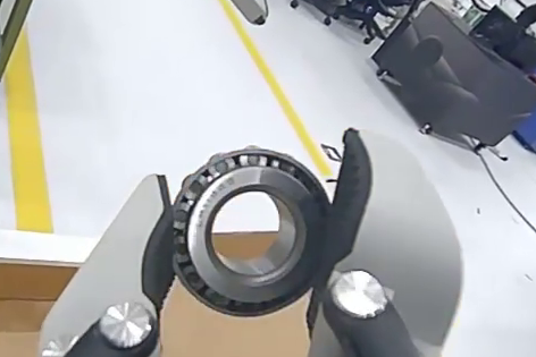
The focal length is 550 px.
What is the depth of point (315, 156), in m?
2.456
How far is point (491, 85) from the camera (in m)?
3.203
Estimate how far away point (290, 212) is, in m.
0.119
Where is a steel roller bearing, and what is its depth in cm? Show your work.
Location: (259, 286)
Endpoints: (250, 149), (250, 315)
Apparent span = 315 - 149 = 166 px
Real span ≈ 3.7 cm
Depth = focal length · real span / apparent span = 550 · 3.7 / 166 = 12.3 cm
